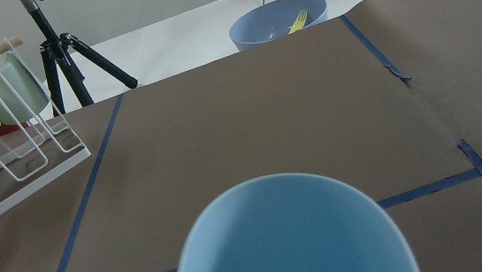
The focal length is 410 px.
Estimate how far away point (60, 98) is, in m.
0.887
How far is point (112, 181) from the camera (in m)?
0.499
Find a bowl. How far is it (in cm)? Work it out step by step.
Position in the image: (266, 23)
Opposite edges: (230, 35), (325, 2)
Size in pixels = sqrt((325 - 230)^2 + (35 - 2)^2) = 101 px
True size: about 19.6 cm
Depth = focal length * true size / size in pixels = 410 * 19.6 / 101 = 79.6 cm
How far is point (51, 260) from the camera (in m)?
0.417
